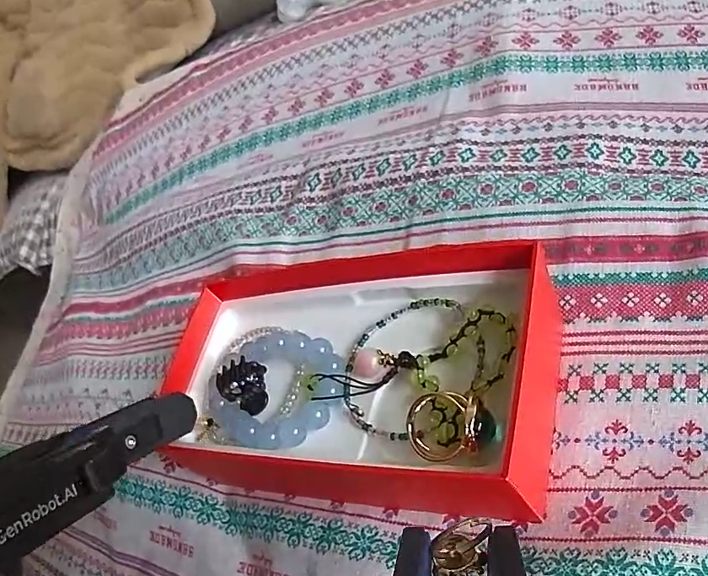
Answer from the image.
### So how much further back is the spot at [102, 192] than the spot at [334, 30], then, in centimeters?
19 centimeters

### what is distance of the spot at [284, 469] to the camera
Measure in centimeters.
19 centimeters

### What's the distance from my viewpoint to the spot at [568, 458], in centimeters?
18 centimeters

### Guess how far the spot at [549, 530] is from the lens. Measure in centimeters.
17 centimeters

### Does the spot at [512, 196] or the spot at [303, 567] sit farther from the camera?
the spot at [512, 196]

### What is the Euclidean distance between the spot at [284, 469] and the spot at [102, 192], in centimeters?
60 centimeters

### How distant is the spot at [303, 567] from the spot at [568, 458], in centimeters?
13 centimeters

